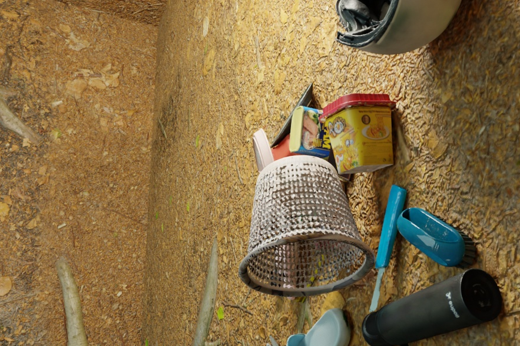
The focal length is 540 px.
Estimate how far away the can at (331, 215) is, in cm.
105.8
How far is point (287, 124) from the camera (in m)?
1.23
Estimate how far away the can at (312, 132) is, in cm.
114.3
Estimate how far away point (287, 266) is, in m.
1.17
